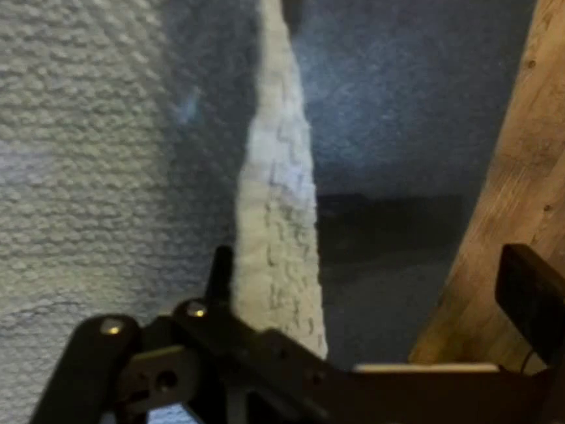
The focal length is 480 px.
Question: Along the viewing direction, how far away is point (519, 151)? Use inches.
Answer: 50.1 inches.

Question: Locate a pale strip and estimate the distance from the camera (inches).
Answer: (277, 244), 5.6 inches

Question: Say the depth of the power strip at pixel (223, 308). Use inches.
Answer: Not found.

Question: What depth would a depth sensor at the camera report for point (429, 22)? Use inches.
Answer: 6.3 inches.

